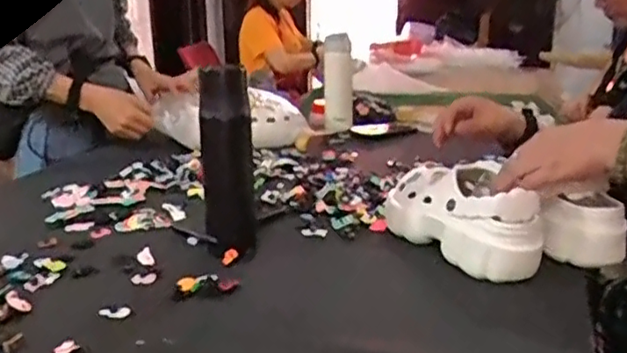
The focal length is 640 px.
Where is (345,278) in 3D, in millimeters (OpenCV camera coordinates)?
(38, 121, 758)

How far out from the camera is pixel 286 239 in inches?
34.78

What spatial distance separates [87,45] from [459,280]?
3.661 feet

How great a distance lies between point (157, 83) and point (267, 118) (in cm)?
33.0

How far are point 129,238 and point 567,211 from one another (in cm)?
57.0

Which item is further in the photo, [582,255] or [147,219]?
[147,219]

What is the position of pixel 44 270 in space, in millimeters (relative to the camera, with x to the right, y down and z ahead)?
(-324, 112, 770)

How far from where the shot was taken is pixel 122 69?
5.171 feet

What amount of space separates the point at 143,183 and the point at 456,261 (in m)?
0.61

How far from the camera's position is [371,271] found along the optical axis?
2.505ft

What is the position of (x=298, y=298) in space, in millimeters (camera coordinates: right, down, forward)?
(-17, 135, 711)

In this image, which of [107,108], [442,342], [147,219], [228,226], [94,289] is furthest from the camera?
[107,108]

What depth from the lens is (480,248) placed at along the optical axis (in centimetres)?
73.6

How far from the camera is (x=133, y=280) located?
0.76m

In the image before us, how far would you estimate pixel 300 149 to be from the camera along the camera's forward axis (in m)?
1.39

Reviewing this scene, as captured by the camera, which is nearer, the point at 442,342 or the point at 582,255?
the point at 442,342

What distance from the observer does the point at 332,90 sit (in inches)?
62.46

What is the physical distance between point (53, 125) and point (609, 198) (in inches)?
43.09

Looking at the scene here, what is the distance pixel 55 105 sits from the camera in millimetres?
1351

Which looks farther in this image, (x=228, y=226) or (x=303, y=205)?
(x=303, y=205)

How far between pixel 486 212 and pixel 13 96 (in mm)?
997

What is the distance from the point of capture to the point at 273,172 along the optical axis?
120.0 centimetres

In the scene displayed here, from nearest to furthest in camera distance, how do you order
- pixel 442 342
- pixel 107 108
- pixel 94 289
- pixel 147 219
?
pixel 442 342 < pixel 94 289 < pixel 147 219 < pixel 107 108
